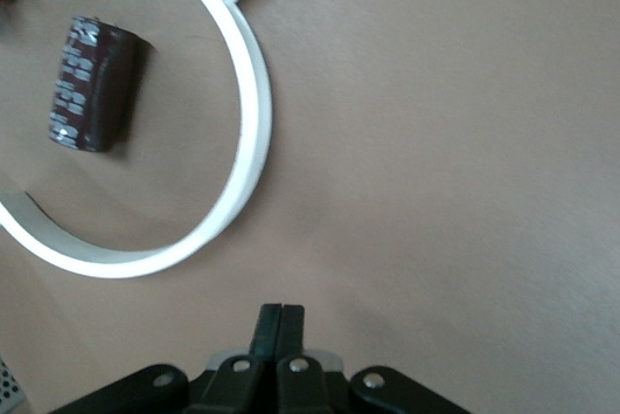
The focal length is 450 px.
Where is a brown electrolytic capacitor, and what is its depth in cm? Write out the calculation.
Location: (96, 84)
Edges: (82, 150), (108, 24)
Span in the image = sqrt((108 - 82)^2 + (150 - 24)^2) = 129 px
True span ≈ 6.0 cm
Distance from the camera = focal length * true span / span in the image = 450 * 6.0 / 129 = 20.9 cm
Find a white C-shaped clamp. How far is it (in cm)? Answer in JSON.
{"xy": [249, 124], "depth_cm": 20.4}
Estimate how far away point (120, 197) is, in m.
0.244
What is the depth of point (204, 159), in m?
0.234
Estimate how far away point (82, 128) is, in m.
0.214
